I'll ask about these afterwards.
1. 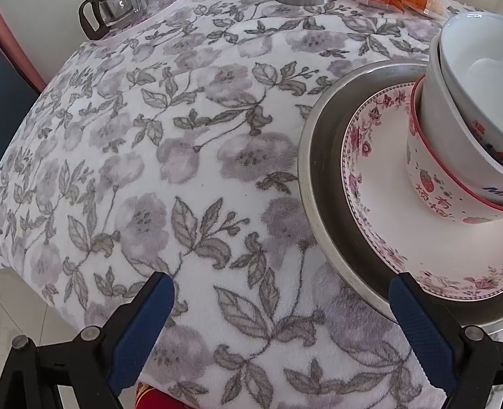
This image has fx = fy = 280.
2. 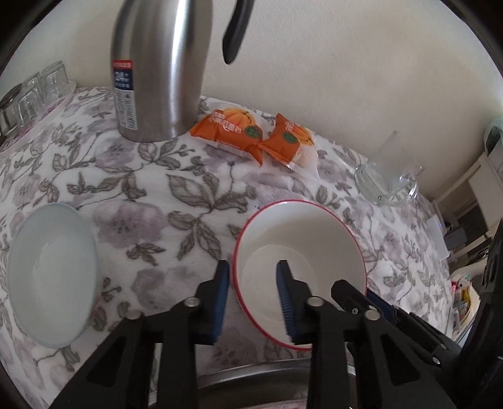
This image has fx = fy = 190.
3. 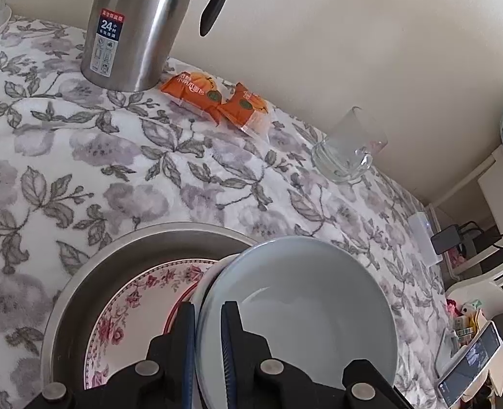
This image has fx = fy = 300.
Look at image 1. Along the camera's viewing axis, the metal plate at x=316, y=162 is 17.7 centimeters out.
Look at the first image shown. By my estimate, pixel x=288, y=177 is 24.6 centimeters from the camera.
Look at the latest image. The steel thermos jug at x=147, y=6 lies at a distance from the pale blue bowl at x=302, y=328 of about 36.3 centimeters.
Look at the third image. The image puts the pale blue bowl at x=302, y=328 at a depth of 15.3 centimeters.
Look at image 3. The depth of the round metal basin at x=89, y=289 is 16.7 centimeters.
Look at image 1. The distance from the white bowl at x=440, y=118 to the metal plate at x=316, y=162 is 8.6 centimeters.
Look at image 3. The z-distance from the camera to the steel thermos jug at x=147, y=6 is 28.4 centimeters.
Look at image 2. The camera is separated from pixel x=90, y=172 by 16.7 centimeters.
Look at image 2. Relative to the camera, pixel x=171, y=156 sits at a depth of 21.1 centimeters.
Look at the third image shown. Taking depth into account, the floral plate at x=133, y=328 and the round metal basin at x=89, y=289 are 4.4 centimeters apart.
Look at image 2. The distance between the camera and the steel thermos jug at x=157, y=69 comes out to 13.8 centimeters.
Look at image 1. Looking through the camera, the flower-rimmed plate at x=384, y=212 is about 17.8 centimeters away.
